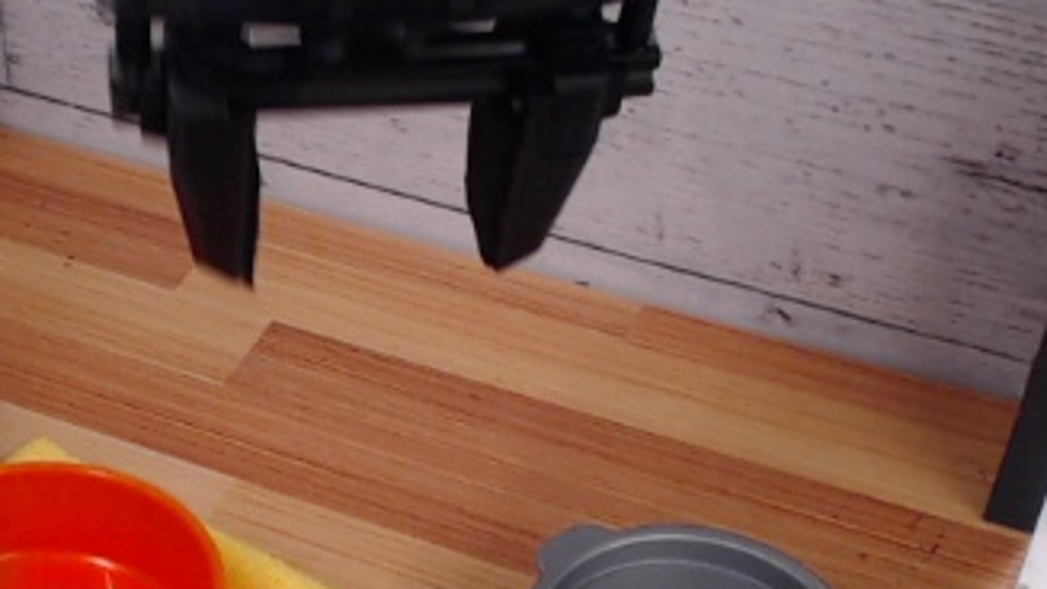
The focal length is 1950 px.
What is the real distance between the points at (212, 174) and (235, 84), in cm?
1.7
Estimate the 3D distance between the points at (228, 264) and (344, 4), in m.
0.066
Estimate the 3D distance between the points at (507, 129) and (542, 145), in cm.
2.4
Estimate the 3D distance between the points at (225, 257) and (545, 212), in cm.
6.3
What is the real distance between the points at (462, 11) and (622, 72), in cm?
4.2
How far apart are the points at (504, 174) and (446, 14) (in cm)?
6.1
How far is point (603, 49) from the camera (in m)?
0.352
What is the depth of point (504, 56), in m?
0.356
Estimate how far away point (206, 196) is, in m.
0.364
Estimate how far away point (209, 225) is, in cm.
37.1
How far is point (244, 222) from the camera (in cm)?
37.2
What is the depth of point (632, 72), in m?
0.363
